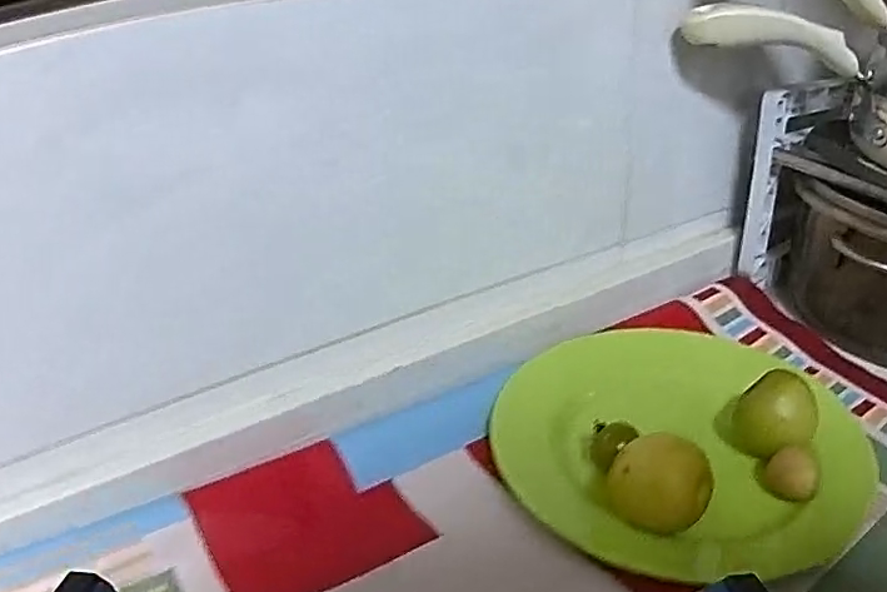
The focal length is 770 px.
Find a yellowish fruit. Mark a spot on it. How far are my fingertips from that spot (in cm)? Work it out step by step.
Where the fingertips would meet: at (408, 568), depth: about 13.1 cm
Yellowish fruit: at (658, 482), depth: about 34.0 cm
Forward = object depth - fingertip depth = 34.0 - 13.1 = 20.9 cm
Right of the fingertips: about 11.5 cm
Down from the fingertips: about 1.8 cm
Total distance = sqrt(forward^2 + right^2 + down^2) = sqrt(20.9^2 + 11.5^2 + 1.8^2) = 23.9 cm
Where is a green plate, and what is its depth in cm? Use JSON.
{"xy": [644, 374], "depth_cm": 47.1}
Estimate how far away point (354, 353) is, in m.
0.423
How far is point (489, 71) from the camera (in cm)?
39.4
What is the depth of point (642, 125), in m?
0.482
